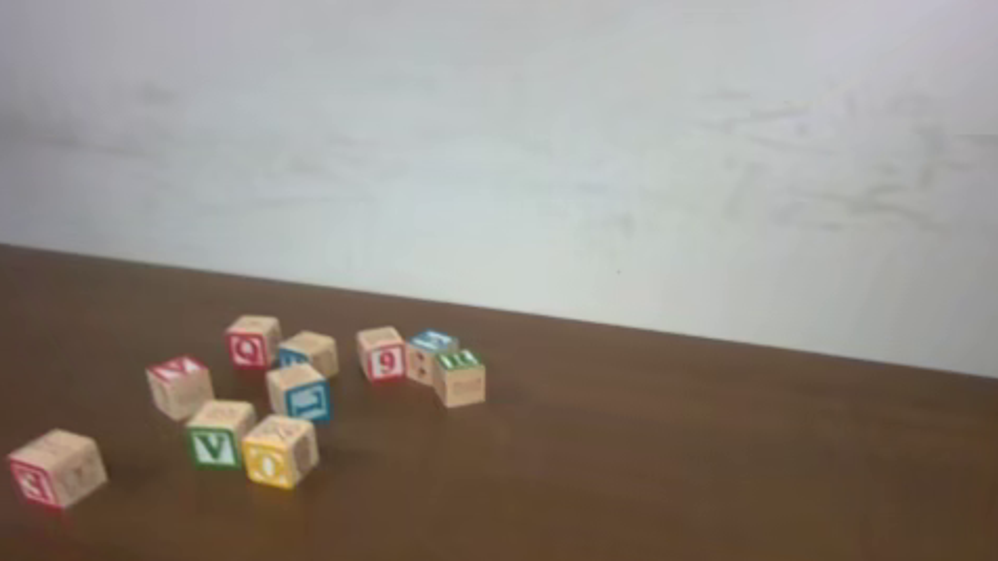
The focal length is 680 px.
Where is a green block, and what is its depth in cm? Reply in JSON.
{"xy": [215, 448], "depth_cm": 41.7}
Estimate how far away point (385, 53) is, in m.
0.58
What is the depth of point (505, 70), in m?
0.56
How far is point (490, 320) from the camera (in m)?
0.64
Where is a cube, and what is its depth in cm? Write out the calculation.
Pixel: (55, 465)
Edges: (42, 436), (75, 502)
Span in the image = √((75 - 42)² + (502 - 436)²) = 74 px
Actual span ≈ 4.2 cm
Depth = focal length × actual span / span in the image = 680 × 4.2 / 74 = 38.6 cm
